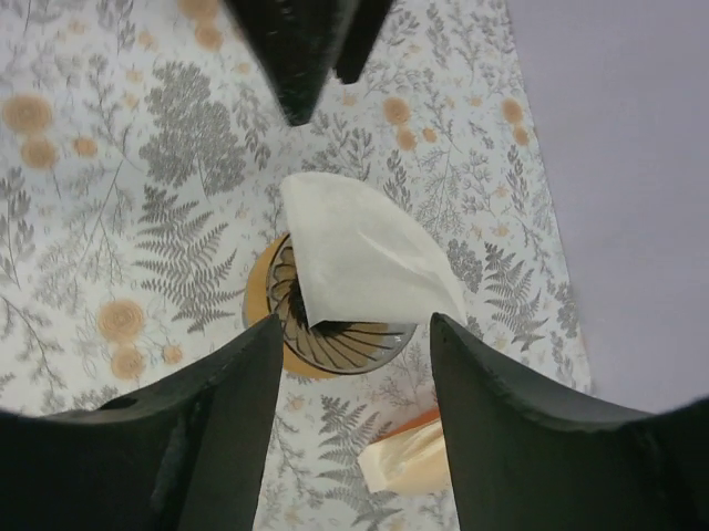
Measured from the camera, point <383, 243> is 27.9 cm away.
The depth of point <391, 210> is 27.4 cm.
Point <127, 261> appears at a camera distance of 42.0 cm.
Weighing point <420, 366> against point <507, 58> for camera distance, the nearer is point <420, 366>.
